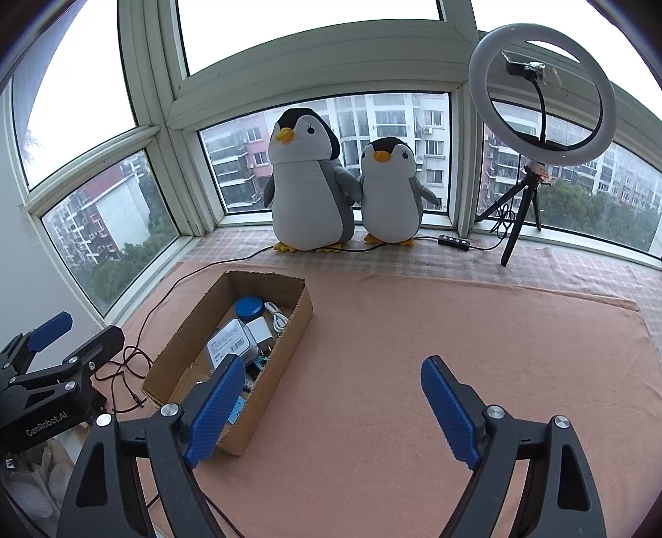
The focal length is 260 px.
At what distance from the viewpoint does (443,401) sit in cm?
8.1

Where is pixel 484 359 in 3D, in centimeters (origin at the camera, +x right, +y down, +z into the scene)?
(21.2, 12.1, 29.3)

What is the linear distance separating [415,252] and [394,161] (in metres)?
0.19

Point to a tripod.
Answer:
[539, 99]

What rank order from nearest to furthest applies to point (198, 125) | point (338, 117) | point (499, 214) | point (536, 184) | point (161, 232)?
1. point (536, 184)
2. point (499, 214)
3. point (338, 117)
4. point (198, 125)
5. point (161, 232)

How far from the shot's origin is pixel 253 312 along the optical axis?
1.329 ft

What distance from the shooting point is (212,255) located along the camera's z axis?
0.62 metres

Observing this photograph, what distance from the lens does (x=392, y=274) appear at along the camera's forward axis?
459 millimetres

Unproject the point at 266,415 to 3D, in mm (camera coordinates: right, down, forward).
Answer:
(-84, 185, 284)

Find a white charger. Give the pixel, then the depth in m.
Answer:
(259, 331), 0.358 m

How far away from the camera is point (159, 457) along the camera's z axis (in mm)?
44

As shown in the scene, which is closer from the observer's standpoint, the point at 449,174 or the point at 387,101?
the point at 387,101

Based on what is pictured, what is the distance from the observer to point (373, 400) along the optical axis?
0.28m

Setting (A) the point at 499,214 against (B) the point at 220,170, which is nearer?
(A) the point at 499,214

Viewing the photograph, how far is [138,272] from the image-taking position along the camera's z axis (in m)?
0.56

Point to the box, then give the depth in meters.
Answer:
(274,370), 0.301 meters

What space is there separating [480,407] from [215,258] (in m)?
0.64

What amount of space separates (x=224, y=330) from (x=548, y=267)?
2.061 feet

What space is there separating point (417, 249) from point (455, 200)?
14.1 cm

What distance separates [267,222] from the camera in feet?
2.25
